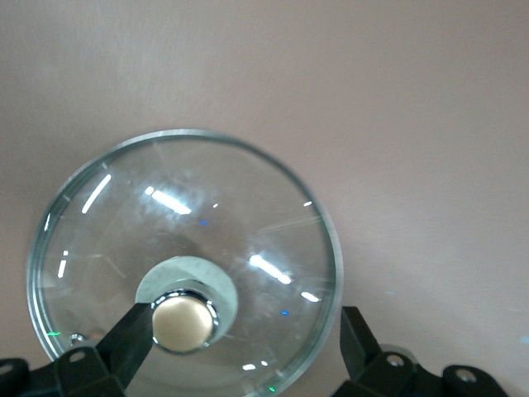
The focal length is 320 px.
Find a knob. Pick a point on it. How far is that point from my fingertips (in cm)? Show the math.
Where the fingertips would meet: pixel (247, 323), depth ≈ 16.4 cm
Knob: pixel (183, 320), depth ≈ 19.9 cm
Ahead = object depth − fingertip depth = 19.9 − 16.4 = 3.5 cm
Right of the fingertips ≈ -4.2 cm
Down from the fingertips ≈ 1.2 cm
Straight-line distance = √(ahead² + right² + down²) = √(3.5² + (-4.2)² + 1.2²) = 5.6 cm
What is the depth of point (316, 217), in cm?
26.5
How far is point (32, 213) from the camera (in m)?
0.237
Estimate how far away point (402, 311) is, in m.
0.289
